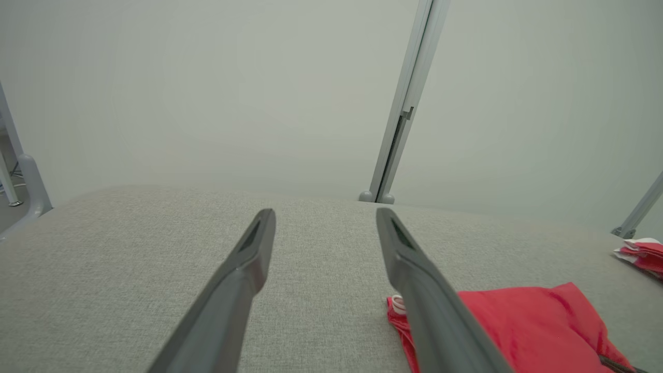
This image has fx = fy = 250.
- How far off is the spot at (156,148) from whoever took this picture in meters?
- 0.669 meters
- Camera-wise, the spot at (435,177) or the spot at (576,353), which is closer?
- the spot at (576,353)
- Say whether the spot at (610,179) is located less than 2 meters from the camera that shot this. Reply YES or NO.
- YES
